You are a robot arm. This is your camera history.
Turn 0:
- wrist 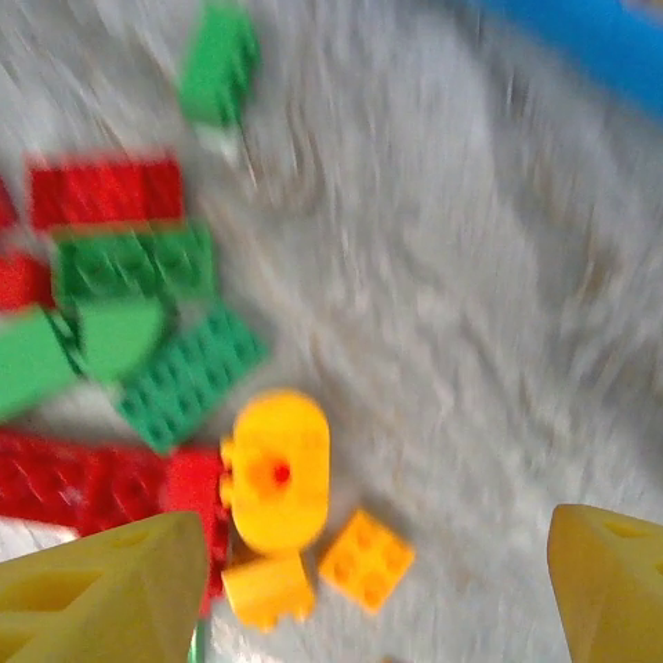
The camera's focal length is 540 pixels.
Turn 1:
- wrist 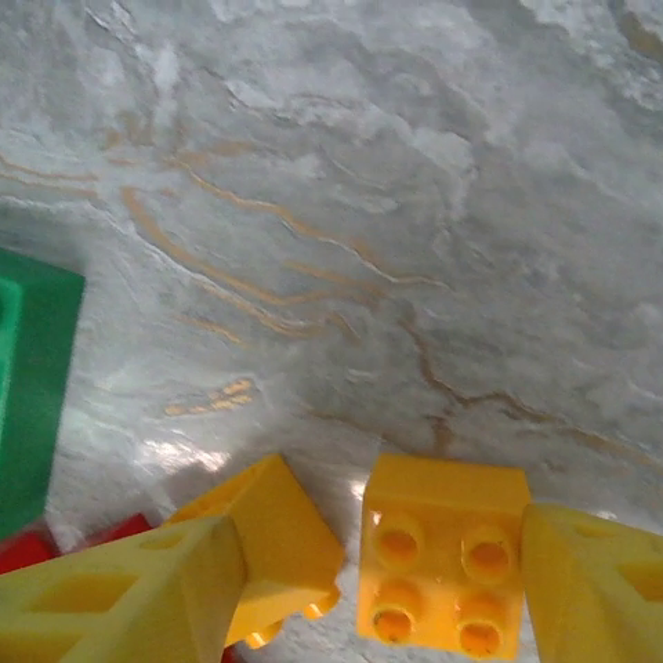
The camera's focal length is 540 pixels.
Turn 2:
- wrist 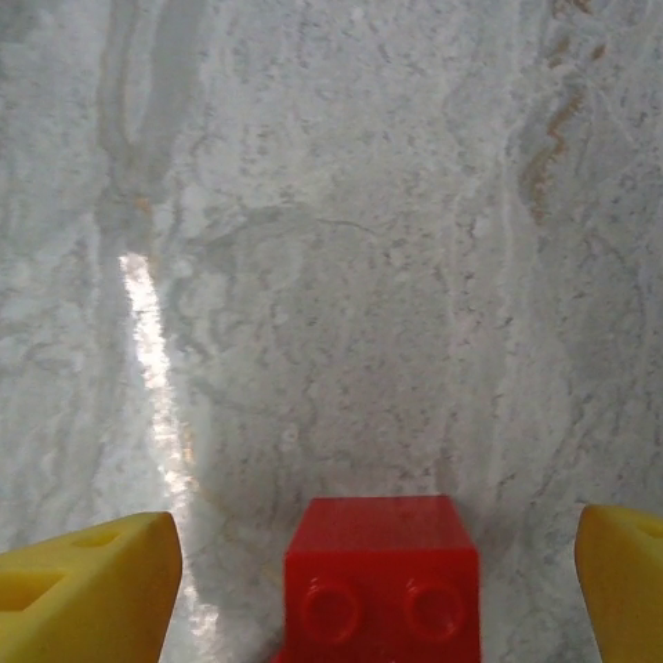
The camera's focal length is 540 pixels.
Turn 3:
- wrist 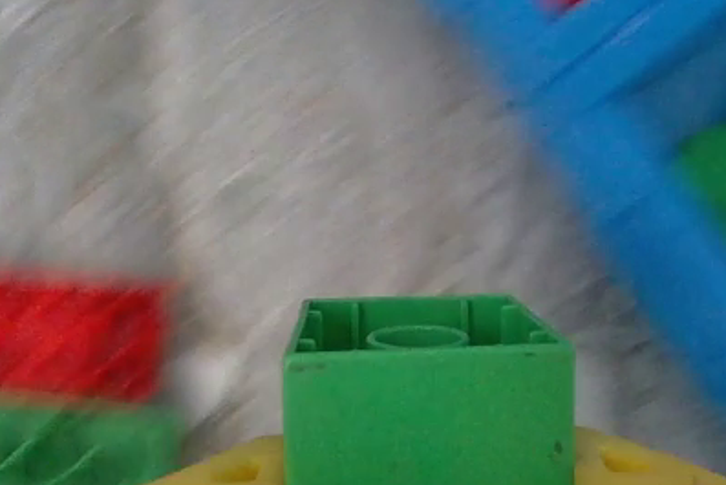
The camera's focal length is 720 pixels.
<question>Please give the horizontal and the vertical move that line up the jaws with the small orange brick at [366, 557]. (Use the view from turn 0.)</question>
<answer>Needs 0.3 cm left and 11.4 cm down to point at the small orange brick at [366, 557].</answer>
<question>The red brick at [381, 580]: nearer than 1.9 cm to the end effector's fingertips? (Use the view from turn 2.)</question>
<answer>yep</answer>
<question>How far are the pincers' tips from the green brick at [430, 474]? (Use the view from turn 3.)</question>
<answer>2.3 cm.</answer>
